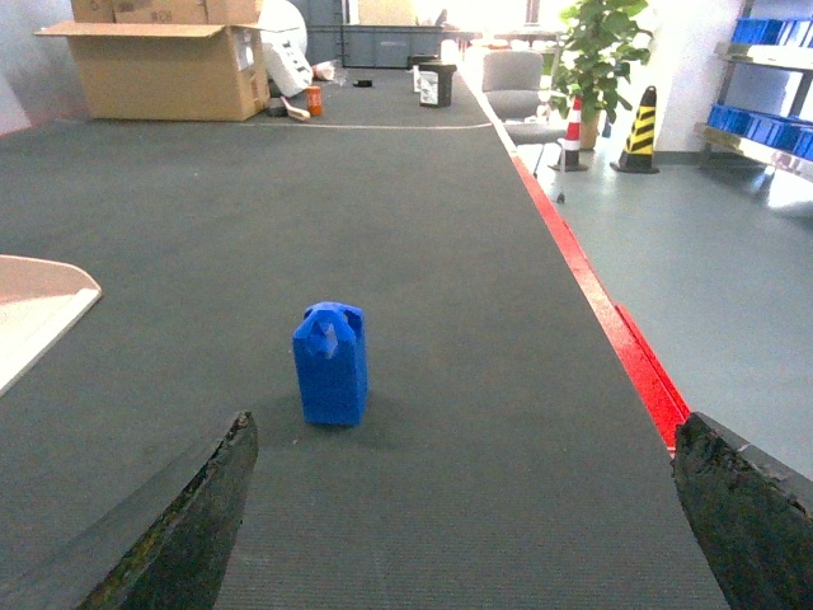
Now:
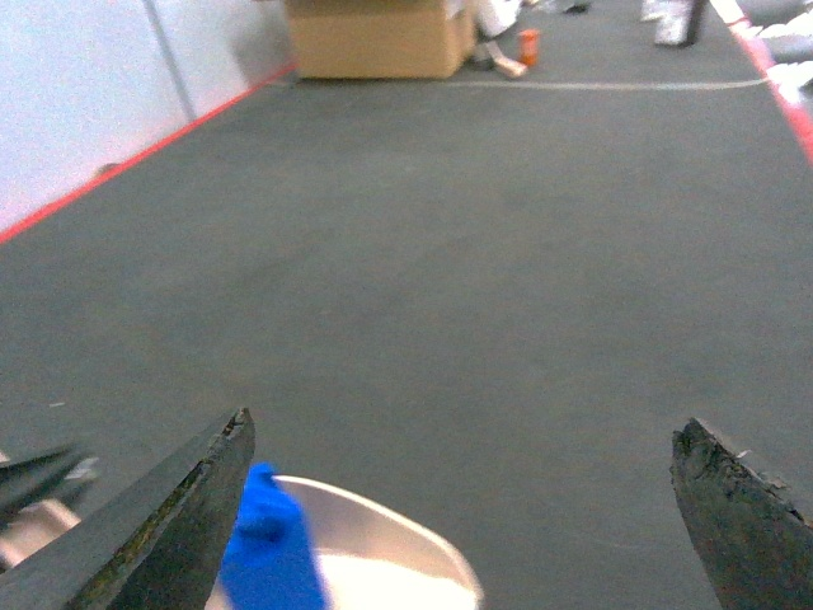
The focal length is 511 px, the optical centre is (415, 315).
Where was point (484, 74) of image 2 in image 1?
[276, 118]
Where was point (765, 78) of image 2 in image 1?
[493, 122]
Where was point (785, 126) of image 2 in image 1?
[503, 146]
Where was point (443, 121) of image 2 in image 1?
[233, 146]
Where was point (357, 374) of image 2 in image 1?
[122, 294]
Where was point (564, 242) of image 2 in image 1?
[325, 210]
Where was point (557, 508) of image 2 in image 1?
[288, 347]
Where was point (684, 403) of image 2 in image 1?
[399, 285]
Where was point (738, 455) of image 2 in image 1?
on the gripper
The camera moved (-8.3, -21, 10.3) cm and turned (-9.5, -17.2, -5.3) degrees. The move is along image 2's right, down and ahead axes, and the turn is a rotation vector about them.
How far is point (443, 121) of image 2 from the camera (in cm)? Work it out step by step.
In image 1: (233, 146)
Lens distortion: small
With the camera's turn undone = (233, 146) rotated by (9.5, 17.2, 5.3) degrees = (407, 48)
Disparity in y = 48 - 121 = -73 px
Pixels from centre = 48 - 315 = -267 px
Depth = (focal length * move down - pixels from centre * move ahead) / disparity = (511 * (-21) - (-267) * 10.3) / (-73) = (-10731 - (-2750.1)) / (-73) = -7980.9 / (-73) = 109.3 cm
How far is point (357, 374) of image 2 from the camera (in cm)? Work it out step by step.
In image 1: (122, 294)
Lens distortion: small
With the camera's turn undone = (122, 294) rotated by (9.5, 17.2, 5.3) degrees = (303, 196)
Disparity in y = 196 - 374 = -178 px
Pixels from centre = 196 - 315 = -119 px
Depth = (focal length * move down - pixels from centre * move ahead) / disparity = (511 * (-21) - (-119) * 10.3) / (-178) = (-10731 - (-1225.7)) / (-178) = -9505.3 / (-178) = 53.4 cm
